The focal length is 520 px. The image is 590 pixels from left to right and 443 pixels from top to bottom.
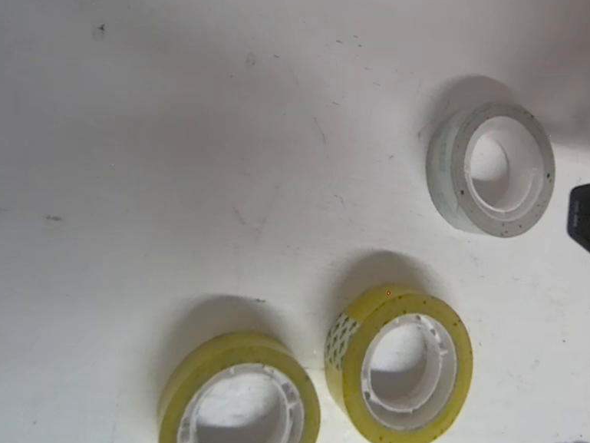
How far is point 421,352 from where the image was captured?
0.190m

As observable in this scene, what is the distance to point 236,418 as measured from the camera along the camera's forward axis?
0.578 ft

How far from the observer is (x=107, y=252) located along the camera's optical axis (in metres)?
0.165

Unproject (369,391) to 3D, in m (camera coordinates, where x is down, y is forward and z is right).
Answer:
(0.052, 0.173, 0.026)

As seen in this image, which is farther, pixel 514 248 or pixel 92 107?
pixel 514 248

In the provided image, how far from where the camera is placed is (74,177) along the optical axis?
162 millimetres

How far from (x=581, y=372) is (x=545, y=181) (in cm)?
8.5

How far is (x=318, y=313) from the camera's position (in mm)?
181

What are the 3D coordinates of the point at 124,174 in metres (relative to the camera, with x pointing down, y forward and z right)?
(-0.014, 0.165, -0.048)

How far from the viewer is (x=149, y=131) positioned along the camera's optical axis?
0.165 metres

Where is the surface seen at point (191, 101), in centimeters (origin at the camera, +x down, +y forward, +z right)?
(-3.5, 16.7, -3.1)

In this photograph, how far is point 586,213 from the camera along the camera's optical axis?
142mm

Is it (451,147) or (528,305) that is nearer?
(451,147)

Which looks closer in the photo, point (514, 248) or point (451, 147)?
point (451, 147)

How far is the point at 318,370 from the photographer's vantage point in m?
0.182

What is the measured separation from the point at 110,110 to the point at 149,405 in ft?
0.272

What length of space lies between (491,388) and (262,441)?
0.294 ft

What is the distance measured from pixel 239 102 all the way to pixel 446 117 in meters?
0.077

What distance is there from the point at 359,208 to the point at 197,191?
0.054m

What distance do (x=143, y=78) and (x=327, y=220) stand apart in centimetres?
7.1

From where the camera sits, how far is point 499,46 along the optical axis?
0.192 m
